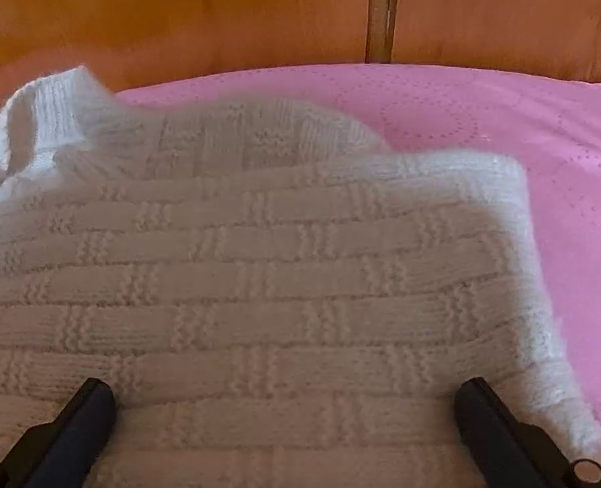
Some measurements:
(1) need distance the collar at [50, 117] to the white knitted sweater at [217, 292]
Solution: 156mm
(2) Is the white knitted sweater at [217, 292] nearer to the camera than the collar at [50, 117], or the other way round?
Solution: The white knitted sweater
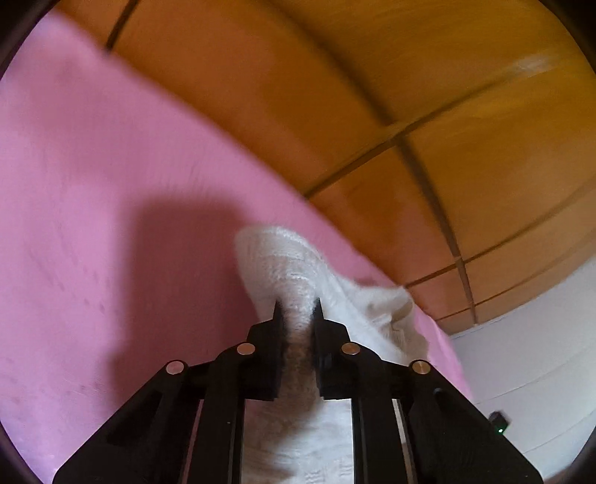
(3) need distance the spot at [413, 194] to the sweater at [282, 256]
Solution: 287mm
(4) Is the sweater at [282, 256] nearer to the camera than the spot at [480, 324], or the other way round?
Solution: The sweater at [282, 256]
